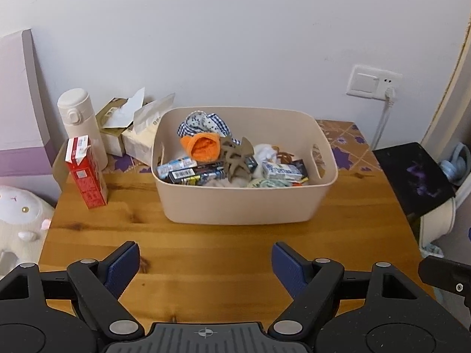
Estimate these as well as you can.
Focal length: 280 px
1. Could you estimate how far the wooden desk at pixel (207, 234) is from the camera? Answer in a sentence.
The camera sees the wooden desk at pixel (207, 234) at a depth of 46.6 centimeters.
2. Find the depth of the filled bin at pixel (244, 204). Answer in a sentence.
The estimated depth of the filled bin at pixel (244, 204) from the camera is 40.9 centimeters.
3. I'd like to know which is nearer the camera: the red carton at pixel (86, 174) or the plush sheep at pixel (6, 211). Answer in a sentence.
When the red carton at pixel (86, 174) and the plush sheep at pixel (6, 211) are compared by distance to the camera, the closer is the red carton.
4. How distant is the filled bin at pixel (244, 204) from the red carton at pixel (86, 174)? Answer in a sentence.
A string stretched from the red carton at pixel (86, 174) to the filled bin at pixel (244, 204) would measure 26.0 centimeters.
